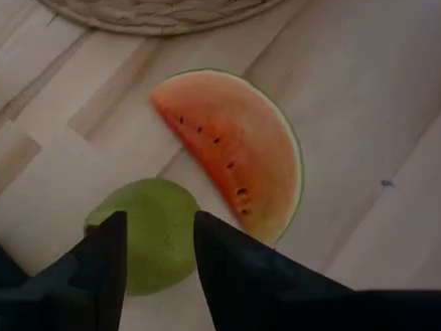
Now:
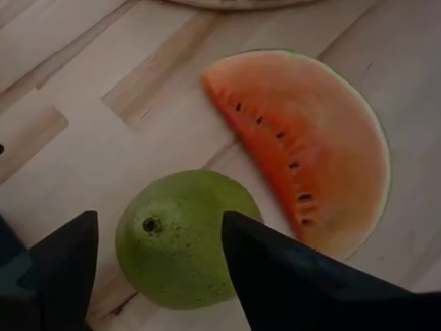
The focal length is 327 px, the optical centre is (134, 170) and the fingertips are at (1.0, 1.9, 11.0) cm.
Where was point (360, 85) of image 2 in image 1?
[282, 92]
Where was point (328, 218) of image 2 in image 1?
[260, 207]
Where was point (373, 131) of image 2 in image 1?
[285, 133]
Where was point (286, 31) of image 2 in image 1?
[219, 49]
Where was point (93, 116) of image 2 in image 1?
[61, 140]
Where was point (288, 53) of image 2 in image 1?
[216, 72]
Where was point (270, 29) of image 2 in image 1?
[206, 49]
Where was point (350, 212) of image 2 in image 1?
[276, 201]
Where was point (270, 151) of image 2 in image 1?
[210, 155]
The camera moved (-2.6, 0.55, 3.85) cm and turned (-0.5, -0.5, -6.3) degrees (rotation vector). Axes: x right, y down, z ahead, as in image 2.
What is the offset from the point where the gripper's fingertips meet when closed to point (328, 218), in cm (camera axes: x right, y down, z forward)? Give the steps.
Same point in image 1: (260, 207)
Lens distortion: small
Without the rotation = (260, 207) rotated by (0.5, 0.5, 6.3) degrees = (258, 218)
Disparity in x = 258 - 328 = -70 px
Pixels from centre = 258 - 134 = 124 px
Depth = (focal length * move right - pixels from centre * move ahead) / disparity = (327 * (-2.6) - 124 * 3.85) / (-70) = (-850.2 - 477.4) / (-70) = -1327.6 / (-70) = 19.0 cm
Right of the camera = (x - centre x) * depth / focal length = (328 - 134) * 19.0 / 327 = 11.3 cm
Down from the camera = (y - centre y) * depth / focal length = (218 - 170) * 19.0 / 327 = 2.8 cm
From the fingertips = (right, down, depth) - fingertips = (11.3, 2.8, 19.0) - (1.0, 1.9, 11.0) = (10.3, 0.9, 8.0) cm
If I closed now, would that point be between the fingertips? no
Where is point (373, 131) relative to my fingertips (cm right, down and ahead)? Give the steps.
Same point in image 1: (285, 133)
Lens distortion: small
Without the rotation = (285, 133) rotated by (0.5, 0.5, 6.3) degrees = (292, 147)
Disparity in x = 292 - 373 = -81 px
Pixels from centre = 292 - 134 = 158 px
Depth = (focal length * move right - pixels from centre * move ahead) / disparity = (327 * (-2.6) - 158 * 3.85) / (-81) = (-850.2 - 608.3) / (-81) = -1458.5 / (-81) = 18.0 cm
Right of the camera: about 13.3 cm
Down from the camera: about -2.2 cm
From the fingertips = (right, down, depth) - fingertips = (13.3, -2.2, 18.0) - (1.0, 1.9, 11.0) = (12.3, -4.1, 7.0) cm
If I closed now, would that point be between the fingertips? no
